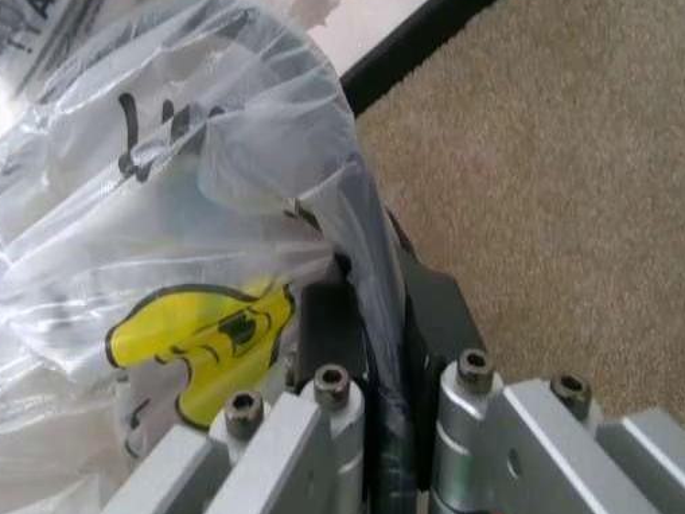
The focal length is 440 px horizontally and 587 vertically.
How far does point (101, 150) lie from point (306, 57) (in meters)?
0.07

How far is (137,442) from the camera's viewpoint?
147 millimetres

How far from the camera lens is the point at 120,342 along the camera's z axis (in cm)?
13.5

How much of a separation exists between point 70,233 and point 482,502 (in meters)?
0.13

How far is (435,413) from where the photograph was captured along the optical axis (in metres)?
0.10

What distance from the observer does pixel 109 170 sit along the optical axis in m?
0.13

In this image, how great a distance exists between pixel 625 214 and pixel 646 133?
5.5 centimetres

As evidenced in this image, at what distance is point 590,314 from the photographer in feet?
1.18

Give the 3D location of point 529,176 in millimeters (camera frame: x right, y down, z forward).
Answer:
(172, -56, 412)

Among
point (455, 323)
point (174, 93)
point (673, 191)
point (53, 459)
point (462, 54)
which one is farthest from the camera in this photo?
point (462, 54)

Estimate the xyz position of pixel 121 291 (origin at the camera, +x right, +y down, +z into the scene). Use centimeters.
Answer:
(-7.0, 0.8, 13.3)

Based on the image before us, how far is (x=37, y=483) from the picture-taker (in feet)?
0.49

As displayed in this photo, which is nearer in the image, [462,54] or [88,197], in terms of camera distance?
[88,197]

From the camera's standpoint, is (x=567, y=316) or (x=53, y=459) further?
(x=567, y=316)

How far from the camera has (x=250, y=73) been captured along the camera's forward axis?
11.6 cm

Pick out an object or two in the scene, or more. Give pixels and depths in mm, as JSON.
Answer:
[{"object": "garbage bag", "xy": [163, 249], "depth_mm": 128}]

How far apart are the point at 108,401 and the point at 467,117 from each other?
40.0 cm

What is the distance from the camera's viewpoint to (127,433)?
147 mm
